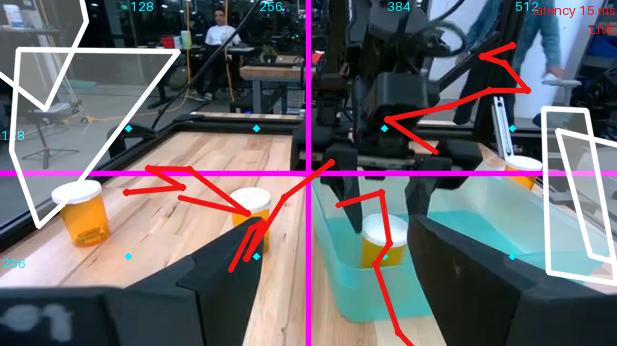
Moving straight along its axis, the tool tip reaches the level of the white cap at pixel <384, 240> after 0.13 metres.
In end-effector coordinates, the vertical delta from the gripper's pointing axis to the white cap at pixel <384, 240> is 0.08 metres down.
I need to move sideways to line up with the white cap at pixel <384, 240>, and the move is 0.05 metres to the right.
